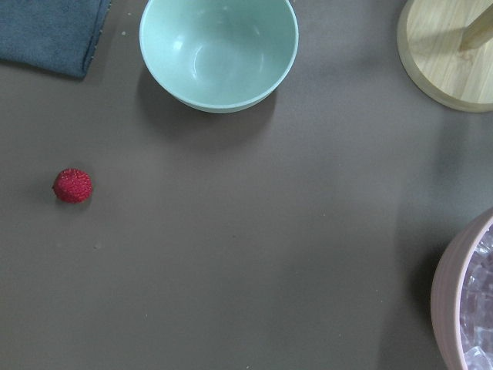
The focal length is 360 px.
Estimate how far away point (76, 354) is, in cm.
31.0
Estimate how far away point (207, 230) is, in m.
0.331
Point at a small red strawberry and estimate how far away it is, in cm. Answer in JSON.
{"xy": [72, 186], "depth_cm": 30.5}
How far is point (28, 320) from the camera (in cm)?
31.4
